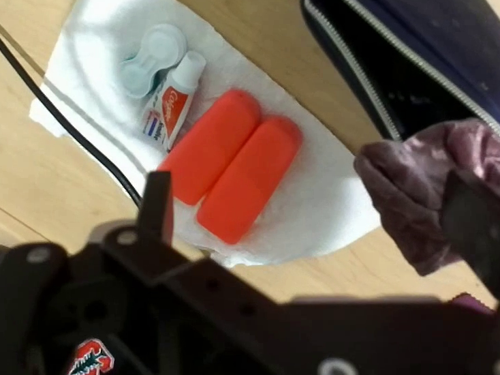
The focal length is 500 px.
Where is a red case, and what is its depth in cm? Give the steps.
Position in the image: (248, 181)
Edges: (231, 162), (274, 193)
Apparent span = √((274 - 231)² + (193 - 162)²) = 53 px
Real span ≈ 3.9 cm
Distance = focal length · real span / apparent span = 500 · 3.9 / 53 = 36.8 cm
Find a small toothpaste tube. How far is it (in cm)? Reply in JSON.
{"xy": [169, 109], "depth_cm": 37.0}
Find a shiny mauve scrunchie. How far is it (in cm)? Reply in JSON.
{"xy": [418, 195], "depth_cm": 17.8}
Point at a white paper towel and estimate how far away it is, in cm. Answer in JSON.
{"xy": [323, 221], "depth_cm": 37.4}
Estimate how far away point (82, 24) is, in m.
0.382
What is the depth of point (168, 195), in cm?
14.4
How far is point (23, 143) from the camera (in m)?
0.476
